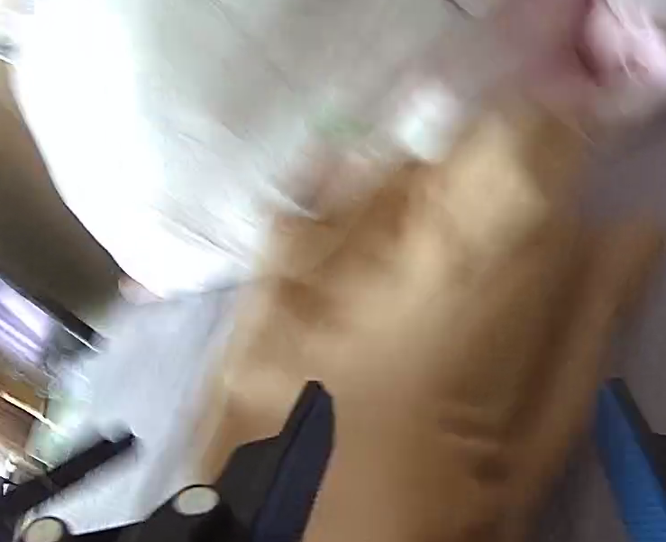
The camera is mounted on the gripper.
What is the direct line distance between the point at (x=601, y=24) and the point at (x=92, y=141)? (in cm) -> The distance is about 36.3 cm.
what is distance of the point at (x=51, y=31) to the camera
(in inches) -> Roughly 14.4 in.
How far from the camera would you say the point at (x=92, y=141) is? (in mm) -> It's roughly 399 mm from the lens.
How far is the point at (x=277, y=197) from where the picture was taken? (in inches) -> 13.6 in from the camera.
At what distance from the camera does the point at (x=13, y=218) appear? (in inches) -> About 36.7 in from the camera.
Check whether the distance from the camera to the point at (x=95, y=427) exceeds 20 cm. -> Yes.
